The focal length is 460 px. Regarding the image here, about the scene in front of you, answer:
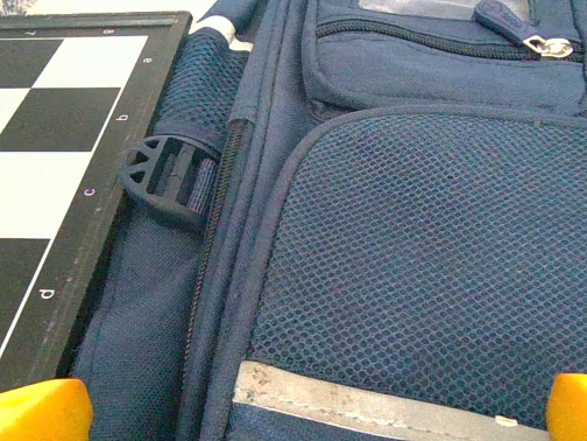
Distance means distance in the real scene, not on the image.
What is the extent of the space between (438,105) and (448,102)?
0.024 metres

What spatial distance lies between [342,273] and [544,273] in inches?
1.94

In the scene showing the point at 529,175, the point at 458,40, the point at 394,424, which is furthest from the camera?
the point at 458,40

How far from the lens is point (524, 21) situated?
0.642 ft

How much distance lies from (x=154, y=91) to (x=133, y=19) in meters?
0.065

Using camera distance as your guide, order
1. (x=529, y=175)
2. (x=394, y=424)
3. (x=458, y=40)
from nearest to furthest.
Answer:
(x=394, y=424)
(x=529, y=175)
(x=458, y=40)

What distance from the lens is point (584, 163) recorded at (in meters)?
0.131

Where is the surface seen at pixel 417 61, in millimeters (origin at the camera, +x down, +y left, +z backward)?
(-62, -48, -177)

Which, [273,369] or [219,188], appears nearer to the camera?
[273,369]

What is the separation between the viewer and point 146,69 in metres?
0.197

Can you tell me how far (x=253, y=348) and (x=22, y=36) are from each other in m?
0.201

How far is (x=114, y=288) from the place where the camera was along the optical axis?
5.34 inches

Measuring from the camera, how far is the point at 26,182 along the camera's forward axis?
0.516 ft

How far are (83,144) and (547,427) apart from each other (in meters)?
0.166

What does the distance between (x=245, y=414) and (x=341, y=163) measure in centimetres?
7.4

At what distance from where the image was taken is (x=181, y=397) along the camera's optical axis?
0.114 m

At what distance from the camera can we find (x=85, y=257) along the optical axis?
0.447ft

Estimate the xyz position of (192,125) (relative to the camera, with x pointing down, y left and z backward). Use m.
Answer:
(-0.036, 0.038, -0.173)

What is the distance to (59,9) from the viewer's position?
320 mm

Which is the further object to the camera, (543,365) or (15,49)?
(15,49)

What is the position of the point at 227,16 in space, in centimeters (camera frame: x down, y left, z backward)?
(-9.7, 3.1, -22.0)

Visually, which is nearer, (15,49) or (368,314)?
(368,314)

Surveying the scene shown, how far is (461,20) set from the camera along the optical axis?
0.197 meters
